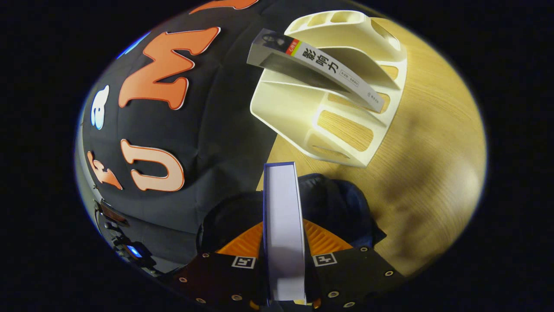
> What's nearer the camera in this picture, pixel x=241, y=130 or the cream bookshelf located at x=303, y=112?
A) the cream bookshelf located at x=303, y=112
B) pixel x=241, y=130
A)
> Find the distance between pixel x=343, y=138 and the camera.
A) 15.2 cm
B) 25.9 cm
B)
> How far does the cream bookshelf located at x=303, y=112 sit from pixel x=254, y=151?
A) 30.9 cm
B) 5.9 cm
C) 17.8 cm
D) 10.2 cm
A)
